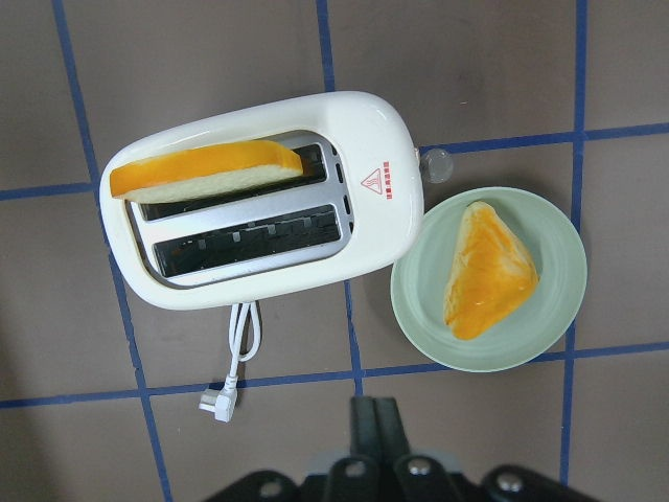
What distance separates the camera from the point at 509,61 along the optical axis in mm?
458

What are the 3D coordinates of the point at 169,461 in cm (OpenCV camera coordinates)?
(-20.6, 25.8, 58.0)

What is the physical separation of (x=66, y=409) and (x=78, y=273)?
0.566ft

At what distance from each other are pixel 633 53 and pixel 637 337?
0.30 m

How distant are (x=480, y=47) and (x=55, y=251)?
0.48m

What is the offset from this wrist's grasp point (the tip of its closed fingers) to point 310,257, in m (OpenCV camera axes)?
(-0.032, -0.053, 0.181)

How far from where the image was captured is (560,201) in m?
0.49

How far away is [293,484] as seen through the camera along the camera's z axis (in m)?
0.11

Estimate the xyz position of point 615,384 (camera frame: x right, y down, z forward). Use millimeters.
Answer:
(314, 157, 552)

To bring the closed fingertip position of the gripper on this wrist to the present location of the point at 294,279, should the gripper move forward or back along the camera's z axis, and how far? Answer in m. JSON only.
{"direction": "forward", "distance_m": 0.180}

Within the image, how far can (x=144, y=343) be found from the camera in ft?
1.77

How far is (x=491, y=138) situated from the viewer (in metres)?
0.48

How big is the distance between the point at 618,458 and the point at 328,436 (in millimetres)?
350

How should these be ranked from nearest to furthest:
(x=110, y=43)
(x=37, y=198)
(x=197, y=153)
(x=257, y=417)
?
1. (x=197, y=153)
2. (x=110, y=43)
3. (x=37, y=198)
4. (x=257, y=417)

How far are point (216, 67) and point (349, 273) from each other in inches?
10.06

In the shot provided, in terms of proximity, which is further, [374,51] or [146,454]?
[146,454]

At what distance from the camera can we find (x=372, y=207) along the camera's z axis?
12.87 inches

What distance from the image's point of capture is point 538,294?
0.52 meters

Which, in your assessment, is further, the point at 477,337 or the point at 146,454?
the point at 146,454

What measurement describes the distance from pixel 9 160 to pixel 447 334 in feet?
1.60

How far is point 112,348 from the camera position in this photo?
542mm

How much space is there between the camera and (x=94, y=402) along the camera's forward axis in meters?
0.56

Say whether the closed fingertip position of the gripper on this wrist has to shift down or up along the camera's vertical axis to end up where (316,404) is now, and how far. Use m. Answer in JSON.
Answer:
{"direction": "down", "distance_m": 0.121}

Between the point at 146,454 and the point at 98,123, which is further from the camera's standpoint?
the point at 146,454

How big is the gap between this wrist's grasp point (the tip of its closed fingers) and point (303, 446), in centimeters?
45.3

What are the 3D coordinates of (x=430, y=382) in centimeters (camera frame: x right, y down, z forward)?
(10.2, 15.3, 55.0)

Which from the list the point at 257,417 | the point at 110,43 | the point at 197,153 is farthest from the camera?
the point at 257,417
